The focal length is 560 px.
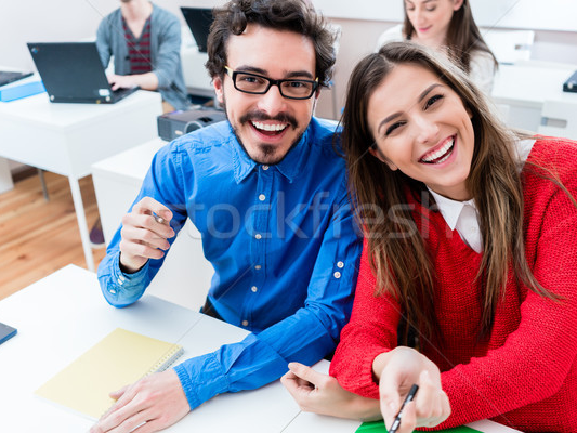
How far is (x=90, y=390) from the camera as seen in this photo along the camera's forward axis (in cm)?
93

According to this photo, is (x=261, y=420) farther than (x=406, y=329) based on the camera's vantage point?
No

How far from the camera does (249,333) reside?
3.42 feet

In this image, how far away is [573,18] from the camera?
3182mm

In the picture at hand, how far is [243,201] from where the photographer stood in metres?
1.24

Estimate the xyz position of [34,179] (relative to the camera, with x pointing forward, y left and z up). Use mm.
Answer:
(3542, 1595, 234)

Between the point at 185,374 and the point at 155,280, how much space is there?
106 cm

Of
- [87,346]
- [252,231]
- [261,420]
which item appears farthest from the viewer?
[252,231]

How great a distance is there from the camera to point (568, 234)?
3.01ft

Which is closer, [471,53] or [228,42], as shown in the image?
[228,42]

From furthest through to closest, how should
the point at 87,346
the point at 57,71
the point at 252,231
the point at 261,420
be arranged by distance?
the point at 57,71
the point at 252,231
the point at 87,346
the point at 261,420

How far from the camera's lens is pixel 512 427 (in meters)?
0.94

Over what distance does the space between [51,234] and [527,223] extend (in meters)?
2.50

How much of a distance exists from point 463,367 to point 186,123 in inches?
53.8

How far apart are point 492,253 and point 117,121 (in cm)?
183

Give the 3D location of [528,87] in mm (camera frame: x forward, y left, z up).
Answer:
(2434, -1059, 570)

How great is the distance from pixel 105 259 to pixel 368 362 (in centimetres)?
61

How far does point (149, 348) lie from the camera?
1022 millimetres

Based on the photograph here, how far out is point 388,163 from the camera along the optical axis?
3.47 ft

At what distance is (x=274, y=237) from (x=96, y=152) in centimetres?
137

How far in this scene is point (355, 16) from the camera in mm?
3964

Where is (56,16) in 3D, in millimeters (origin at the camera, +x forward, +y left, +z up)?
(3568, 1465, 1264)

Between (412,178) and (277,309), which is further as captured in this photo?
(277,309)
